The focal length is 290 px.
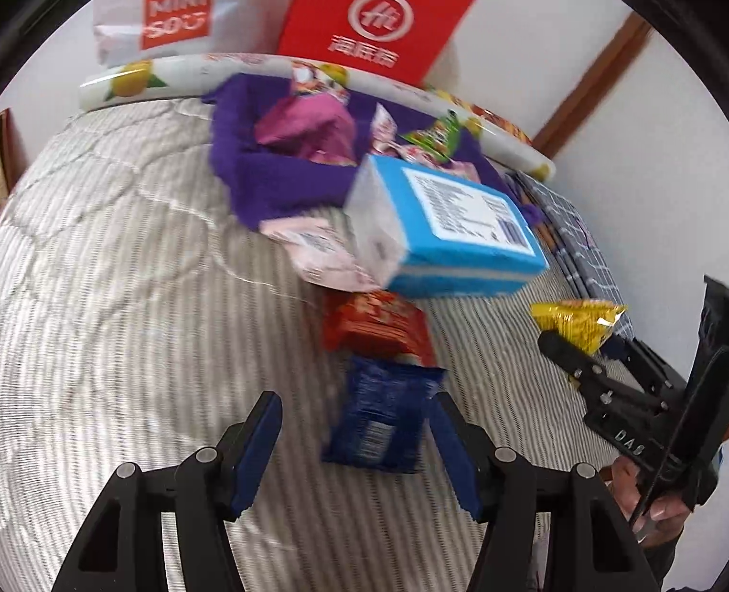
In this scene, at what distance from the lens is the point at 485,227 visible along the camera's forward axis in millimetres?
192

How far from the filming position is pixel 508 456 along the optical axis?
0.068m

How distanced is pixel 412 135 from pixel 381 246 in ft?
0.876

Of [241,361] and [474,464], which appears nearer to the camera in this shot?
[474,464]

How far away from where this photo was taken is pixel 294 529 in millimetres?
105

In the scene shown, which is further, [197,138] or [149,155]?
[197,138]

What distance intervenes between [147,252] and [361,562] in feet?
0.722

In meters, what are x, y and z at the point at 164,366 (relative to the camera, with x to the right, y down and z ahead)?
(-0.102, 0.034, 0.121)

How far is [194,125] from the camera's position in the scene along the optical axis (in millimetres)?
228

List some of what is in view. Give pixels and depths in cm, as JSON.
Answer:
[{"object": "blue box", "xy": [452, 229], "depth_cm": 17.2}, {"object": "dark blue snack packet", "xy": [382, 416], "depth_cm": 13.3}, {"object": "pink packet", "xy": [320, 251], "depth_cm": 16.6}, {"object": "red packet", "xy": [375, 327], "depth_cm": 15.2}]

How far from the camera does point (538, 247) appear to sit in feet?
0.737

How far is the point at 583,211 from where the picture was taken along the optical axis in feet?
1.915

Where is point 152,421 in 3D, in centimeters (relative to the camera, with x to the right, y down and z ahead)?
(-10.3, 5.8, 10.4)

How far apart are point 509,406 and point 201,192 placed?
287mm

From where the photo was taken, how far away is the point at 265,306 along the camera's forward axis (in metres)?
0.162

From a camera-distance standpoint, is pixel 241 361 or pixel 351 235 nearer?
pixel 241 361

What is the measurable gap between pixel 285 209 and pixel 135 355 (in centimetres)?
13.7

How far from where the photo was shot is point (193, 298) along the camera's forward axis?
0.480 feet
